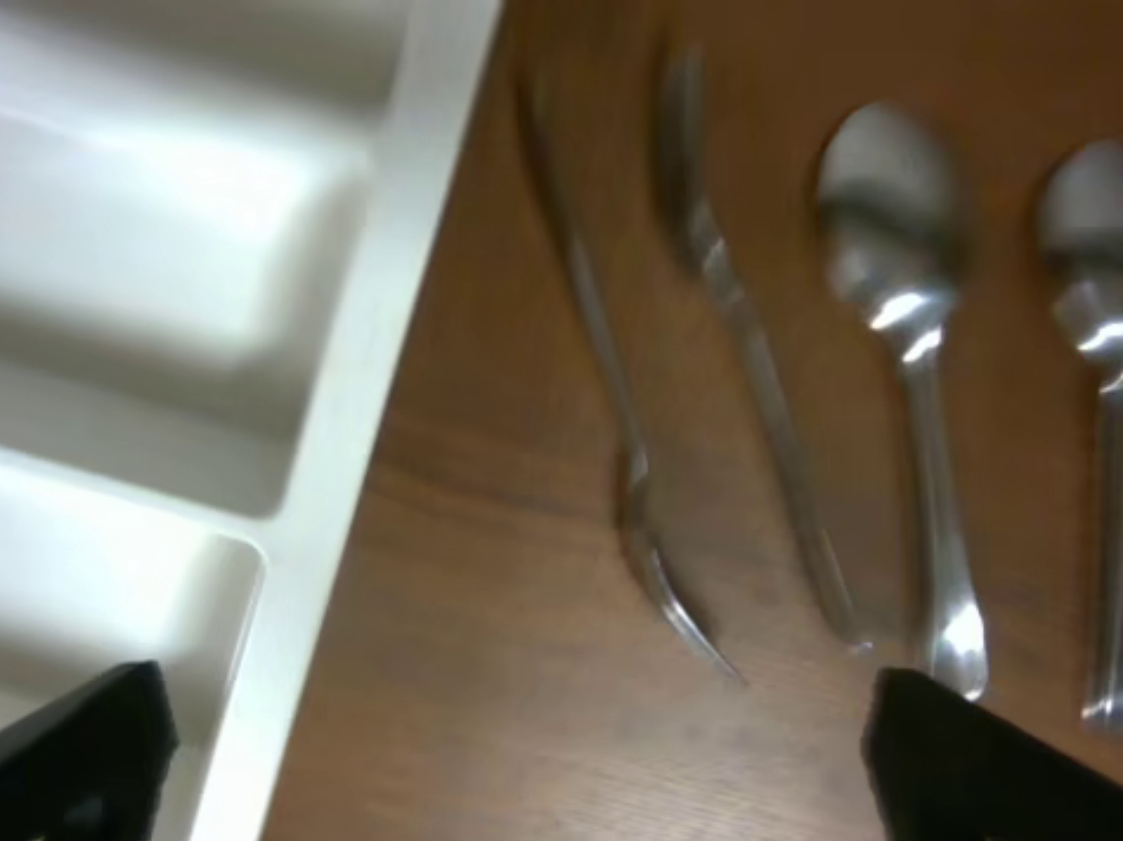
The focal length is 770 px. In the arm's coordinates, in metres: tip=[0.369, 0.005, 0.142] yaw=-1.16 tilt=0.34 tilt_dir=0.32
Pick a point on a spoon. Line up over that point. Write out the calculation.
Spoon: at (1114, 227)
Spot straight below the gripper: (497, 490)
Error right in the image ≈ 0.193 m
Error up in the image ≈ 0.084 m
Image right, in the arm's axes = (cos(yaw), sin(yaw)) = (cos(-1.16), sin(-1.16)) = (0.399, -0.917)
Image up, in the arm's axes = (-sin(yaw), cos(yaw)) = (0.917, 0.399)
Move = error right × image right + error up × image up = 0.193 × (0.399, -0.917) + 0.084 × (0.917, 0.399) = (0.154, -0.143) m
New position = tip + move = (0.369, 0.005) + (0.154, -0.143) = (0.523, -0.138) m
Distance to move = √(0.154² + (-0.143)²) = 0.210 m
Already lined up (within 0.02 m)? 0.210 ≥ 0.02, so no
